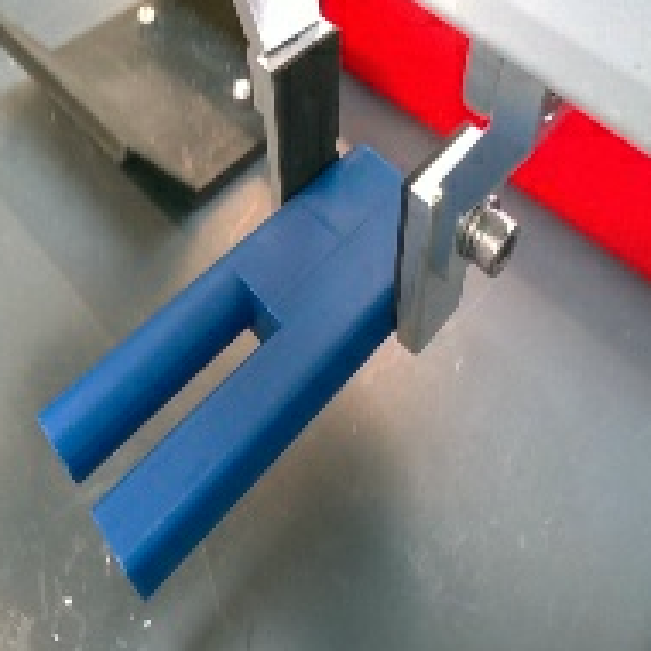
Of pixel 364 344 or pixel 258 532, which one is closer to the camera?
pixel 364 344

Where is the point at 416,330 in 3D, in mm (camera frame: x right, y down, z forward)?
(21, 1, 124)

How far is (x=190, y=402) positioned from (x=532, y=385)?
121 mm

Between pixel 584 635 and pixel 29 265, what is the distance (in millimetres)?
221

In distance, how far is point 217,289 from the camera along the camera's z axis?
13.2 cm

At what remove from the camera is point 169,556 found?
10.3 cm

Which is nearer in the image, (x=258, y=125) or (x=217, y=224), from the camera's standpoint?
(x=217, y=224)

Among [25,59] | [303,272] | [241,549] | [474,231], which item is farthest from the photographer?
[25,59]

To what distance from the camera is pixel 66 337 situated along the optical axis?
198 millimetres

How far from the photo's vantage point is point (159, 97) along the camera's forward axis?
0.260 metres

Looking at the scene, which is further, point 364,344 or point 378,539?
point 378,539

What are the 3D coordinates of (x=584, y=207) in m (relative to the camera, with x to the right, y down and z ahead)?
(0.108, -0.037, 0.221)

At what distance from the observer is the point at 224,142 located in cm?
24.4

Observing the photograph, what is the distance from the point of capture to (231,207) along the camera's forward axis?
233 millimetres

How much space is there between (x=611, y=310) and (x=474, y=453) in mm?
79

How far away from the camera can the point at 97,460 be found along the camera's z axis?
0.118m

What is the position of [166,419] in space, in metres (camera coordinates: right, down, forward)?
(-0.054, 0.024, 0.181)

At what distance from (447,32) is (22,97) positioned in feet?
0.680

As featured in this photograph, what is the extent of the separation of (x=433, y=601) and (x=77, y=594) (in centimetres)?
10.3

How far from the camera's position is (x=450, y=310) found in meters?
0.129

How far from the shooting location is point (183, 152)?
240 millimetres

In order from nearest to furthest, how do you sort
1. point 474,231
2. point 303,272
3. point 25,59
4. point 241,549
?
point 474,231 → point 303,272 → point 241,549 → point 25,59

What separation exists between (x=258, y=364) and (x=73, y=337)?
0.363 ft
